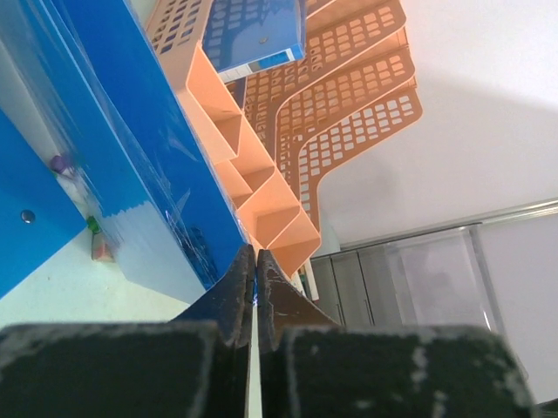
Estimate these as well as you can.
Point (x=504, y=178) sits 90 centimetres from the camera.
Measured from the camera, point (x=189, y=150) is 14 centimetres away.
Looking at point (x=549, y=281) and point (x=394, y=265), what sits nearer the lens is point (x=394, y=265).
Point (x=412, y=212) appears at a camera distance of 101 centimetres.
